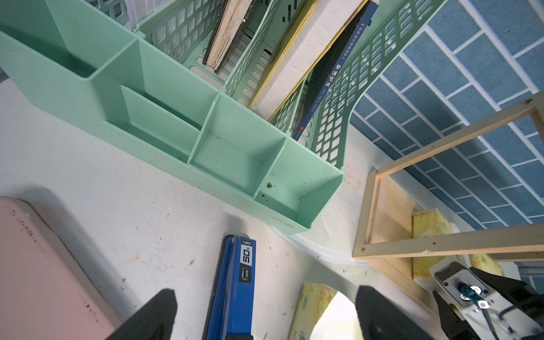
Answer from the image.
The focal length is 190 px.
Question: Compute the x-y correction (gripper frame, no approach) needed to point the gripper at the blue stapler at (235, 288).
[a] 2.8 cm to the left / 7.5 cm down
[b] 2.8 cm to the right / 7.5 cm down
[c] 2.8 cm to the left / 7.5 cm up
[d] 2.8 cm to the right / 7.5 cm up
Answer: [a] 2.8 cm to the left / 7.5 cm down

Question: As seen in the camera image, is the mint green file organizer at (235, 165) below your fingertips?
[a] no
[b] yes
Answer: [a] no

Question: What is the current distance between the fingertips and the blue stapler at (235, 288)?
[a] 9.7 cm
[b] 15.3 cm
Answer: [a] 9.7 cm

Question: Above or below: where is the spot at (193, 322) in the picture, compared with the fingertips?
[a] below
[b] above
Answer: [a] below

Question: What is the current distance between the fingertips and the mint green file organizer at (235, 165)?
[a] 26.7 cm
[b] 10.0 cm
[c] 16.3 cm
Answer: [c] 16.3 cm

